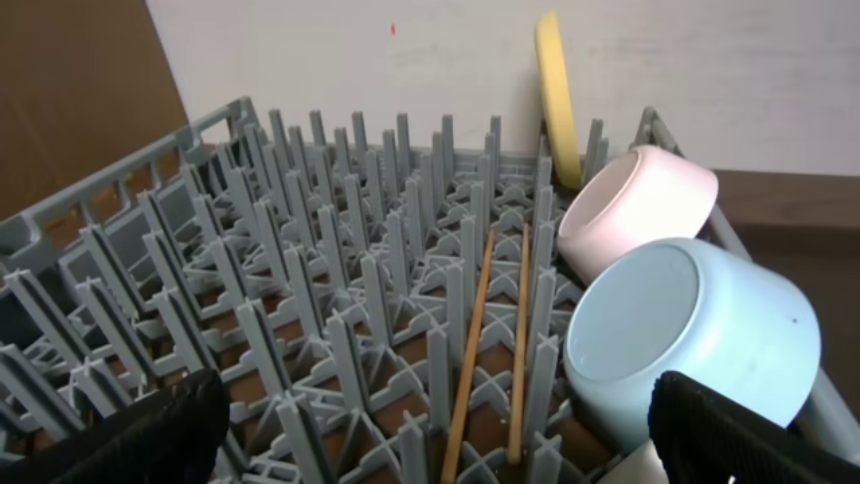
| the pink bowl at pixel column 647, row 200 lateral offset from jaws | 13.4 cm to the right |
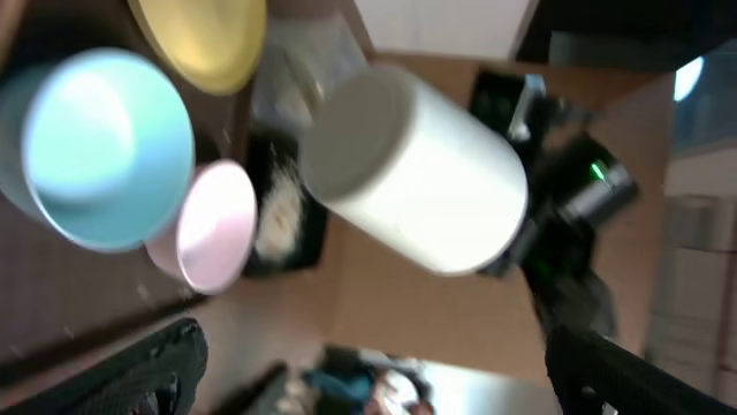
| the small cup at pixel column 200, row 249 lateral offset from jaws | 17.6 cm to the left |
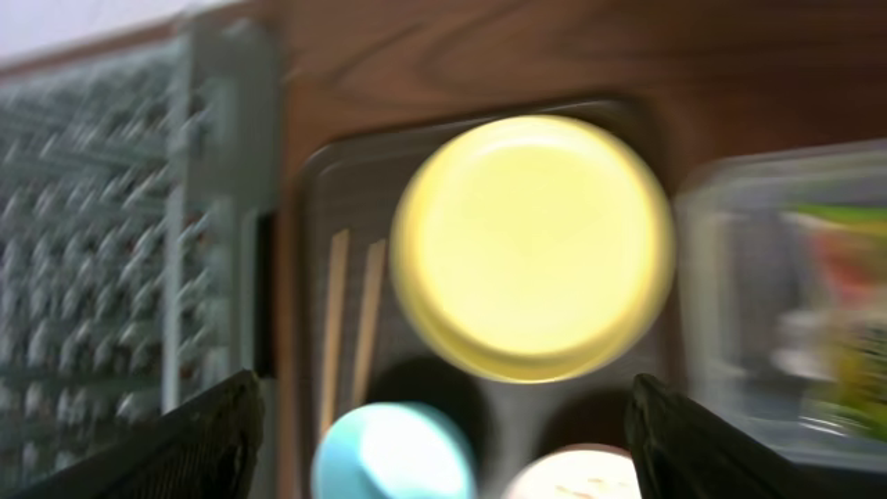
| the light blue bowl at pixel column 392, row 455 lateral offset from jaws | 3.8 cm to the left |
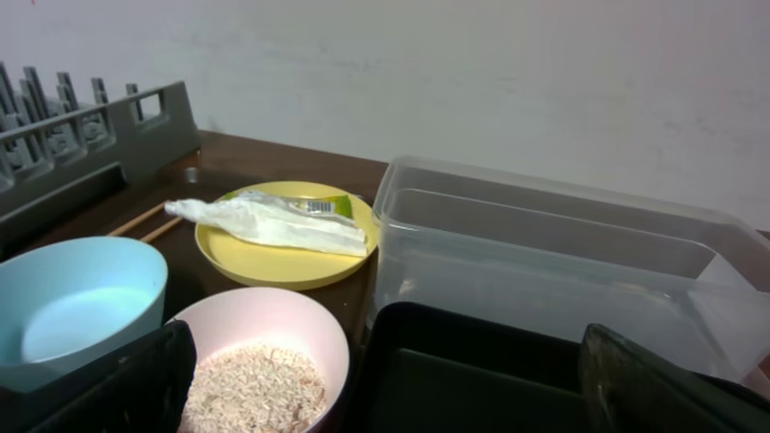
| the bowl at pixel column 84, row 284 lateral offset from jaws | 23.7 cm to the left |
